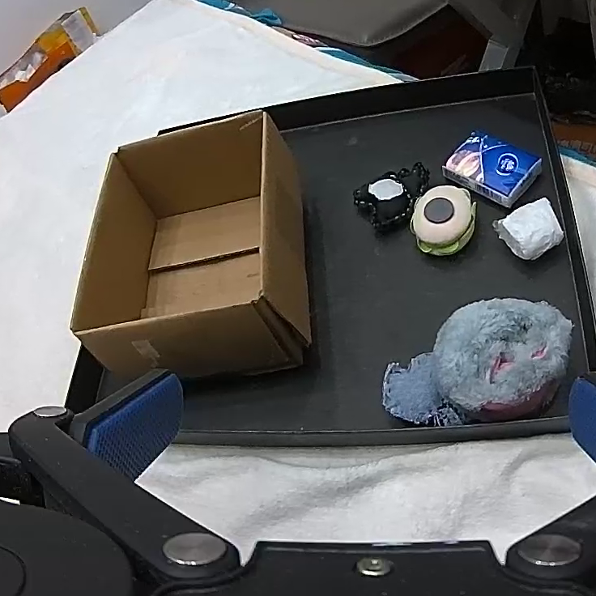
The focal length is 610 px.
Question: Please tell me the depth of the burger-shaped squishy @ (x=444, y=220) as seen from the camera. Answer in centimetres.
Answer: 47.6

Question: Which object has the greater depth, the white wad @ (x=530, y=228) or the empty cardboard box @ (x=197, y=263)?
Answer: empty cardboard box

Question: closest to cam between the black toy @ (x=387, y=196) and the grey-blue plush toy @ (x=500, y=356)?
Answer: grey-blue plush toy

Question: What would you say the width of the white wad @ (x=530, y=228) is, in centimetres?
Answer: 4.5

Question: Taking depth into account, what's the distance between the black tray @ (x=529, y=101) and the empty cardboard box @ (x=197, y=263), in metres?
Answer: 0.353

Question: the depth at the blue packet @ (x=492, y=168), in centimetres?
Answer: 50.4

